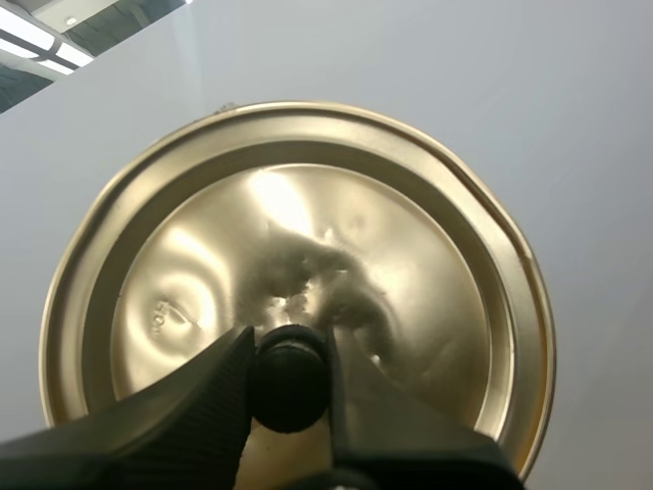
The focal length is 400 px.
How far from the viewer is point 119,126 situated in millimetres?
428

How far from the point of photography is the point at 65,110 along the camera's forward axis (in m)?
0.428

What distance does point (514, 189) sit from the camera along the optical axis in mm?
422

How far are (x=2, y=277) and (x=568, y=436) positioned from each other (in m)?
0.663

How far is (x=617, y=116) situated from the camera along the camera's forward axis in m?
0.422

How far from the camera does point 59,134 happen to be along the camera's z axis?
0.426 meters

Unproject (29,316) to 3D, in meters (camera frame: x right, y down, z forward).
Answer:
(-0.330, 0.079, 0.426)

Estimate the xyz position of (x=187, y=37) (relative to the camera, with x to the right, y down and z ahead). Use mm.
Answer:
(-160, -227, 431)

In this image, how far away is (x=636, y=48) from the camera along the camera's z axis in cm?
42.4

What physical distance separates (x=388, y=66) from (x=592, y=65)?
22.0cm

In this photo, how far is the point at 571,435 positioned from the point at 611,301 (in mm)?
168

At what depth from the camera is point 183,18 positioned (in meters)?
0.430

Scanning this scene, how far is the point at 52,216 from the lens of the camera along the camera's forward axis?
42.6 centimetres

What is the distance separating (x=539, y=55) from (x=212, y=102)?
357mm

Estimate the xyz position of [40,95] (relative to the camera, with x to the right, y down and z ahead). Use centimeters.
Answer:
(-31.7, -16.1, 42.5)

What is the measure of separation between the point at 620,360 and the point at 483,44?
386 millimetres

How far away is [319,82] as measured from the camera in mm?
430

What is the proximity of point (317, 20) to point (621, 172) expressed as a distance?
1.206 ft
